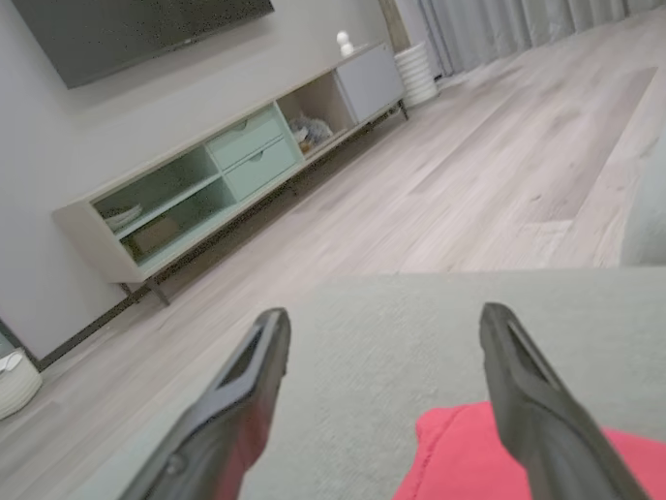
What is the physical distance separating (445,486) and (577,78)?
98.46 inches

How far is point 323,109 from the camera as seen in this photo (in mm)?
2852

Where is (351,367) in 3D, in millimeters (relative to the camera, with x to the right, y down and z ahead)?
(15, 90, 361)

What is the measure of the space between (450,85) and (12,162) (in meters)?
2.72

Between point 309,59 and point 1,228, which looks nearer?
point 1,228

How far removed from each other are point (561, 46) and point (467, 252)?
2.45m

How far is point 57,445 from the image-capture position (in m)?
1.37

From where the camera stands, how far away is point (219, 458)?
0.242 ft

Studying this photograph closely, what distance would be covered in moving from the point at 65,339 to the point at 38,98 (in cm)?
99.0

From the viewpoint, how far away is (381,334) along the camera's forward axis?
38.7 centimetres

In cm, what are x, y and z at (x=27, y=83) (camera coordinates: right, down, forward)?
(-121.0, -65.8, 203.4)

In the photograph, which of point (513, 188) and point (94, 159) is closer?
point (513, 188)

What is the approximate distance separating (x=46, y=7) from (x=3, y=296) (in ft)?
3.76

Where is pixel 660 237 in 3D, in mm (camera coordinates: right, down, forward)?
(308, -12, 422)

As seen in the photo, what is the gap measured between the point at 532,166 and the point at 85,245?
5.789 ft

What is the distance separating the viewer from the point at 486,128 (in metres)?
2.17

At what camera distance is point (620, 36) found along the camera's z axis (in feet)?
8.39

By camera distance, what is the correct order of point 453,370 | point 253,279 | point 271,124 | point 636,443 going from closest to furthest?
point 636,443 → point 453,370 → point 253,279 → point 271,124

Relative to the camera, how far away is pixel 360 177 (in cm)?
241.8

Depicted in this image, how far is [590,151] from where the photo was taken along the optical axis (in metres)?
1.44

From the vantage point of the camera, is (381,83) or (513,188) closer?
(513,188)

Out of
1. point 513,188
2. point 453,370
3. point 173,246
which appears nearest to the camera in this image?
point 453,370

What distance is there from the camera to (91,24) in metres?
2.11
